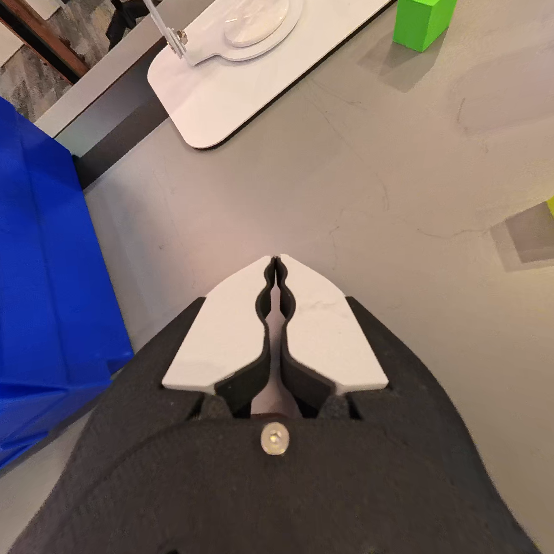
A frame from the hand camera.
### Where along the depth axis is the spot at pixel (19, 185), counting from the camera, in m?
0.171

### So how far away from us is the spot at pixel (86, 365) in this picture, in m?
0.136

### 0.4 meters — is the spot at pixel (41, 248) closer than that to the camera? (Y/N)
Y

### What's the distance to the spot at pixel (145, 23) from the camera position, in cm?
28.8

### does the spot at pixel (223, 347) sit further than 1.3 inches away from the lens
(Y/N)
Y

